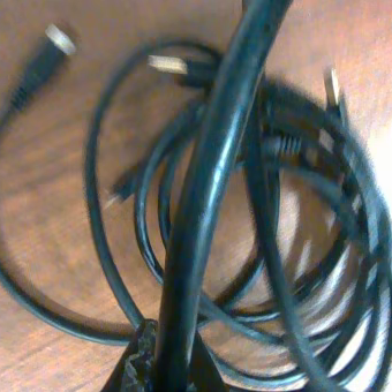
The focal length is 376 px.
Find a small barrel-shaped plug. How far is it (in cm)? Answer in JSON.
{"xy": [55, 42], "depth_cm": 19.3}
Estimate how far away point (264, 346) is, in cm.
19.2
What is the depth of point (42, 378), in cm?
18.0
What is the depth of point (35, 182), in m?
0.187
